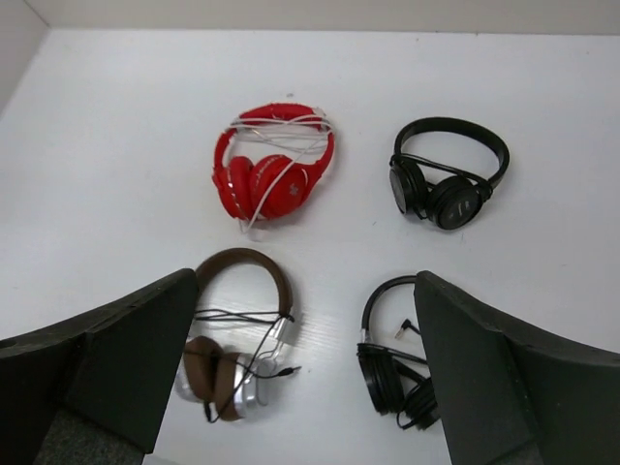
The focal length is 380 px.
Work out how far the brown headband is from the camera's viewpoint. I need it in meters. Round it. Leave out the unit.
0.52
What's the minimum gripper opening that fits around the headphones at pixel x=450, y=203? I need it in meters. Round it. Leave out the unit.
0.13
